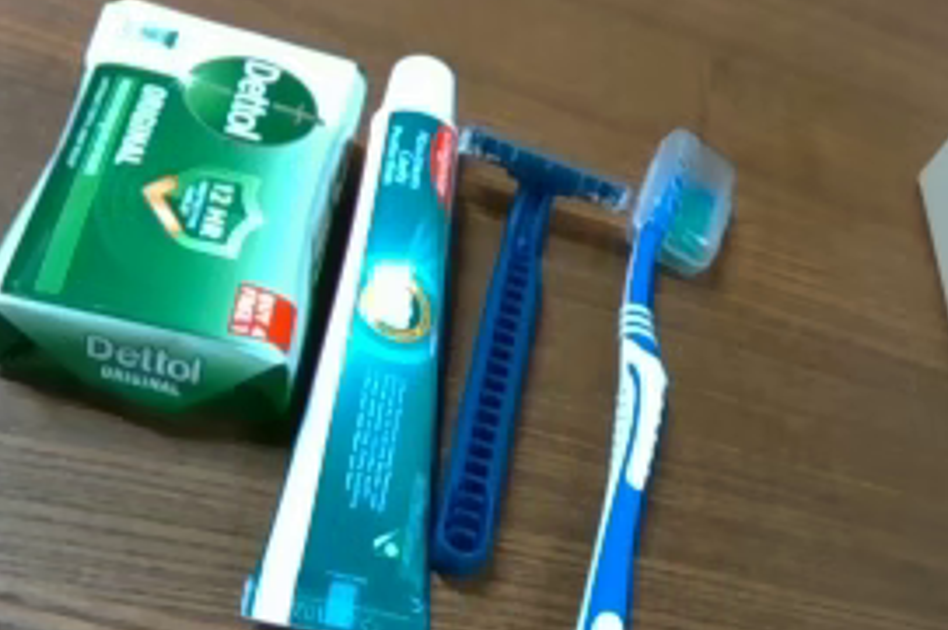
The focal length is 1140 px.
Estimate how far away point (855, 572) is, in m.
0.267
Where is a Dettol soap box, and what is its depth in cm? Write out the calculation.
Position in the image: (148, 281)
Edge pixels: (43, 177), (319, 257)
Span in pixels = √((319 - 43)² + (257 - 177)²) = 287 px
Real span ≈ 5.2 cm
Distance from the camera = focal length × real span / span in pixels = 1140 × 5.2 / 287 = 20.7 cm
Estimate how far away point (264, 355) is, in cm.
20.8
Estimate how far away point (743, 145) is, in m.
0.339
